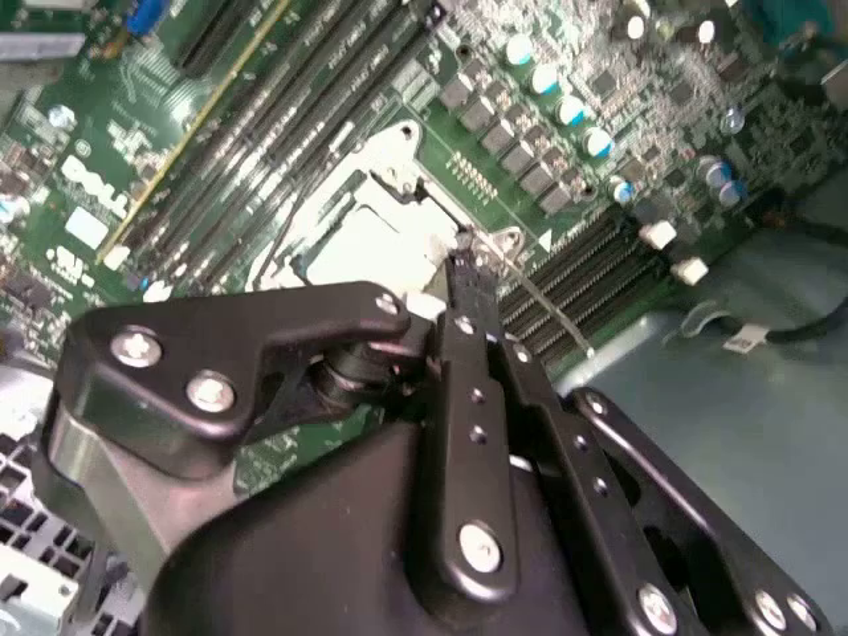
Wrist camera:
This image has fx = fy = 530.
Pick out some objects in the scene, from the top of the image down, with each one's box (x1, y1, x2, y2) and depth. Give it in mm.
green motherboard: [0, 0, 848, 375]; 185 mm
black RAM slot: [174, 0, 254, 78]; 174 mm
cylindrical capacitor: [611, 4, 647, 41]; 166 mm
cylindrical capacitor: [674, 20, 717, 45]; 166 mm
cylindrical capacitor: [505, 33, 534, 66]; 169 mm
cylindrical capacitor: [530, 64, 559, 95]; 173 mm
cylindrical capacitor: [558, 95, 586, 126]; 177 mm
cylindrical capacitor: [583, 127, 615, 158]; 183 mm
cylindrical capacitor: [696, 156, 733, 191]; 186 mm
cylindrical capacitor: [608, 176, 635, 205]; 190 mm
cylindrical capacitor: [717, 182, 747, 208]; 190 mm
black RAM slot: [501, 212, 616, 317]; 196 mm
black cable: [716, 215, 848, 344]; 169 mm
black RAM slot: [505, 236, 632, 339]; 203 mm
black RAM slot: [525, 253, 653, 348]; 206 mm
black RAM slot: [534, 270, 659, 366]; 207 mm

